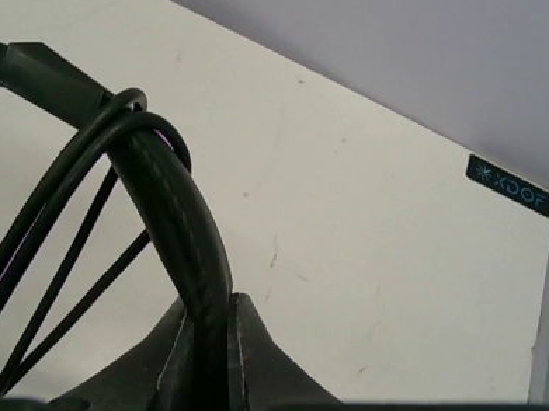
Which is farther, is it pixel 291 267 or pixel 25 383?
pixel 291 267

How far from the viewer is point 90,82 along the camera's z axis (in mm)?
123

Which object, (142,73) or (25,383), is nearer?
(25,383)

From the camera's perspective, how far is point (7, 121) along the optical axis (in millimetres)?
493

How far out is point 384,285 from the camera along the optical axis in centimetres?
53.2

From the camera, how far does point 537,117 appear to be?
1.905 ft

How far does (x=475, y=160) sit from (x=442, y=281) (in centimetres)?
15.9

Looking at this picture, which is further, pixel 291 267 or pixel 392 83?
pixel 392 83

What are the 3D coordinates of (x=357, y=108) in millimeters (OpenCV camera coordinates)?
(89, -105, 615)

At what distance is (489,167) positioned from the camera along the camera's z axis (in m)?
0.634

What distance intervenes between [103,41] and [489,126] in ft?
1.362

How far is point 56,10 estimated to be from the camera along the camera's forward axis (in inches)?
22.00

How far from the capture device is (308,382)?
9.2 cm

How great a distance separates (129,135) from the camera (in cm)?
11.9

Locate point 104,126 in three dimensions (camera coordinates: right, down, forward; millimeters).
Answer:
(-36, -17, 117)

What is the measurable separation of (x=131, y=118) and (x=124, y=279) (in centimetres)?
36.7

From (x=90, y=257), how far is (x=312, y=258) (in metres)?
0.203

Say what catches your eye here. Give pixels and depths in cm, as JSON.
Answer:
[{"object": "headband", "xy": [187, 216], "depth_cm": 11.9}]
